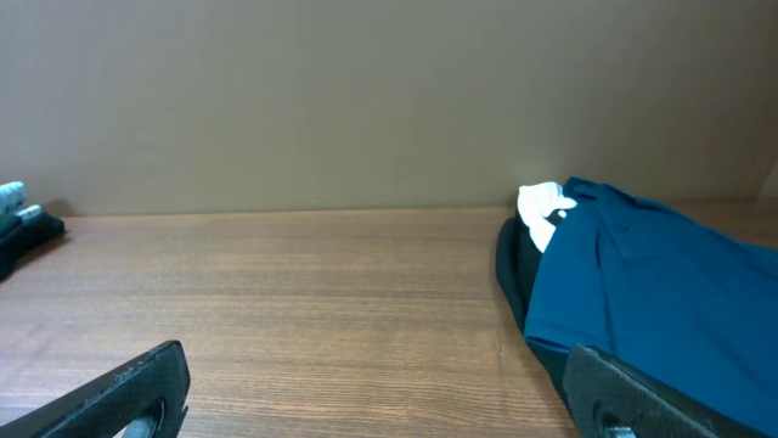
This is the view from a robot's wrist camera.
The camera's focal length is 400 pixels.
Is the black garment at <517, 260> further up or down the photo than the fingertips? In the photo, the black garment at <517, 260> appears further up.
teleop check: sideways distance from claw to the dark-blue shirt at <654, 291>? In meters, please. About 0.246 m right, I think.
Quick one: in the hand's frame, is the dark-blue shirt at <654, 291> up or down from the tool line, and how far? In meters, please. The gripper should go 0.139 m down.
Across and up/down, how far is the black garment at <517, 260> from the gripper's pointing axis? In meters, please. It's 0.151 m right and 0.164 m down.
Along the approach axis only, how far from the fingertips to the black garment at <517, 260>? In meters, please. 0.324 m ahead.
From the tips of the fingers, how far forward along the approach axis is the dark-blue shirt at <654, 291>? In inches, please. Roughly 9.0 in.
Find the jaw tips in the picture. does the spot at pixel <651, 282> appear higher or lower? The spot at pixel <651, 282> is higher in the picture.
